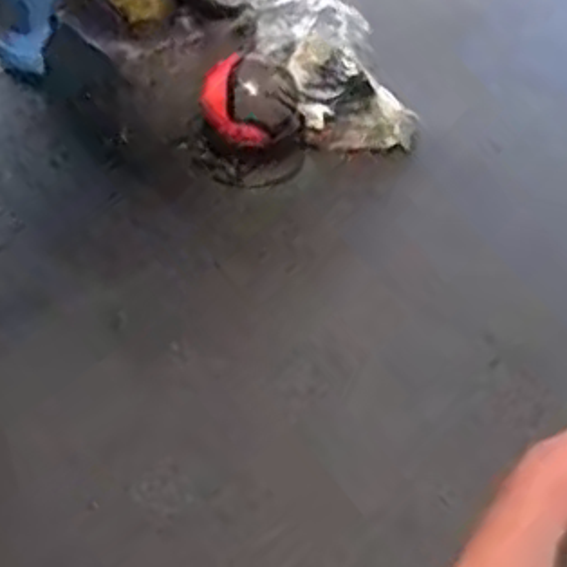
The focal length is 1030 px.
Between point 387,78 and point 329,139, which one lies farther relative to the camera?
point 387,78

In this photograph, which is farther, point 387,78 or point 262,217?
point 387,78

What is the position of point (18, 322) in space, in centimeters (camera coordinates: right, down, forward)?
(-40.2, 5.5, 163.1)

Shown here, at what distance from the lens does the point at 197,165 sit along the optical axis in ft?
5.132

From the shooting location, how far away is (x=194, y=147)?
5.122 ft

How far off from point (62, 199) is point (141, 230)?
0.416 ft

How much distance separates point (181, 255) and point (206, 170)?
0.499 ft

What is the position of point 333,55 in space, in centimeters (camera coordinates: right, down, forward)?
(7.6, -35.3, 156.7)

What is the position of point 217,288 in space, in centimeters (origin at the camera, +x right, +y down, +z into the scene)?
(-10.2, 0.5, 164.3)

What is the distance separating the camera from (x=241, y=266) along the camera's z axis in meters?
1.630

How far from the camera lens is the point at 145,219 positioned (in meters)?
1.605

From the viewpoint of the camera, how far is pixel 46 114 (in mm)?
1549

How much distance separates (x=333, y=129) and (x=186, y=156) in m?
0.227

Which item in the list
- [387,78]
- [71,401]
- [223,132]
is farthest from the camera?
[387,78]

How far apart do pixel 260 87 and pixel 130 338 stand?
456mm

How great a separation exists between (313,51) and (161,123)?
26.2 cm

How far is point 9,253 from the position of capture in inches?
62.51

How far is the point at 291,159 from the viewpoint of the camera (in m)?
1.554

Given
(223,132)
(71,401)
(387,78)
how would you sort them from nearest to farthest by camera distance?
(223,132) < (71,401) < (387,78)

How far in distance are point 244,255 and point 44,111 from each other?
1.230ft

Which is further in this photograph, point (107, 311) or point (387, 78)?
point (387, 78)

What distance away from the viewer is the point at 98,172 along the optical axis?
157.6 cm

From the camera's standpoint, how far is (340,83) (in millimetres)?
1554
